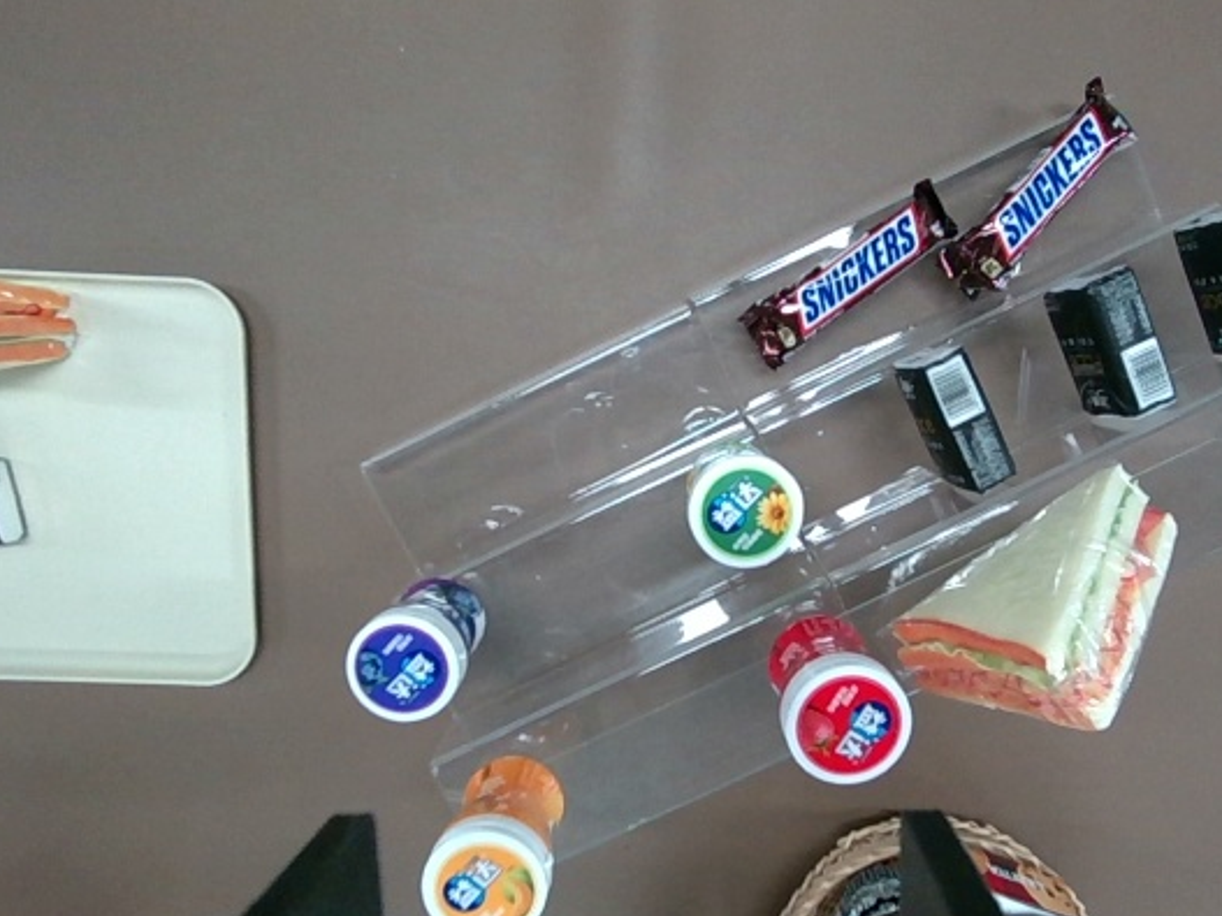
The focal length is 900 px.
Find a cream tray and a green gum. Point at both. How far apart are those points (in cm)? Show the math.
Cream tray: at (117, 418), depth ≈ 57.5 cm
Green gum: at (745, 506), depth ≈ 42.9 cm
Offset in the image plane ≈ 40.5 cm
Depth offset = 57.5 - 42.9 = 14.6 cm
Distance = √(offset in the image plane² + depth offset²) = √(40.5² + 14.6²) = 43.1 cm
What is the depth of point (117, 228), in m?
0.56
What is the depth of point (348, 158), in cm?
55.8
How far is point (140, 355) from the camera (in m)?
0.57
